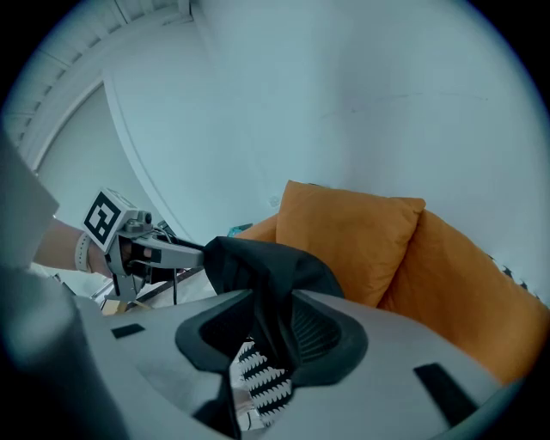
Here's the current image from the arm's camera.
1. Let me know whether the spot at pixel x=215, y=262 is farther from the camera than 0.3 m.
no
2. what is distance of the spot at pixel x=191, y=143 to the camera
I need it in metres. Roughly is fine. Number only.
0.87
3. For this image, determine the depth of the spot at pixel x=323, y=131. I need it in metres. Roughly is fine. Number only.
0.40
